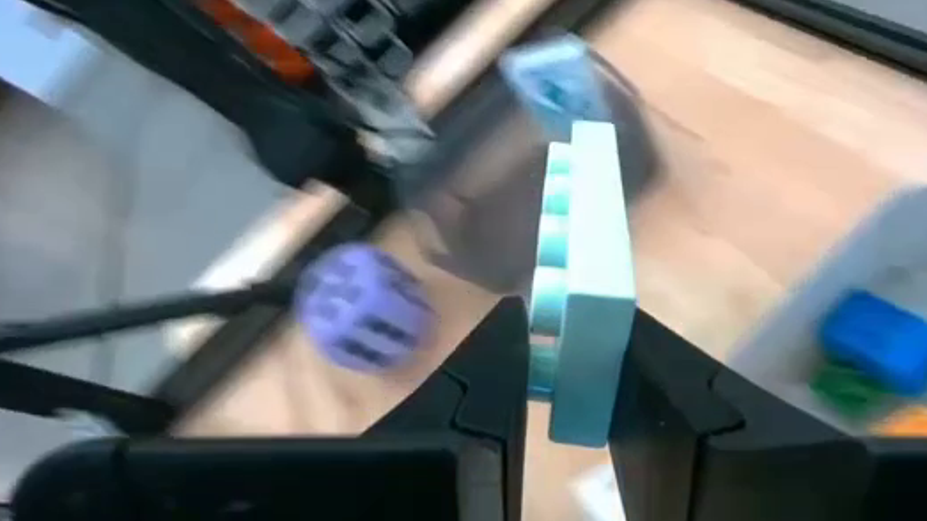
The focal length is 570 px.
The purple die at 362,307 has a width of 112 mm.
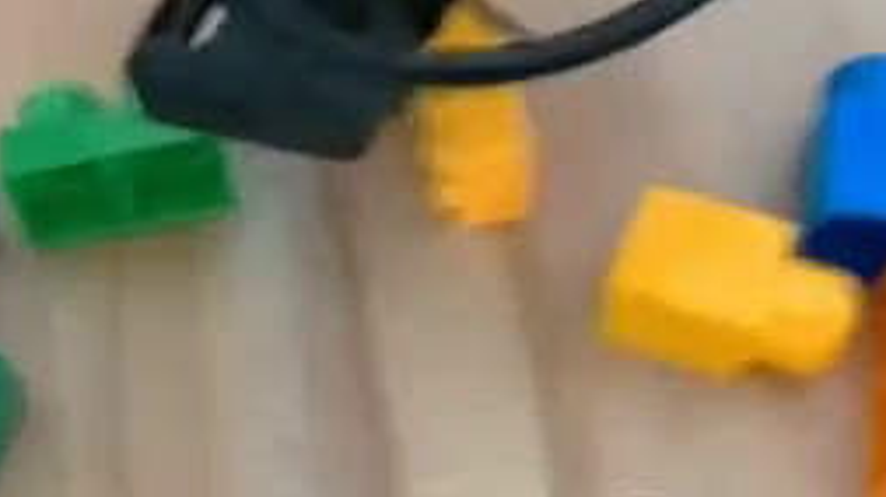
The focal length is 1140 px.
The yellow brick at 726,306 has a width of 56 mm.
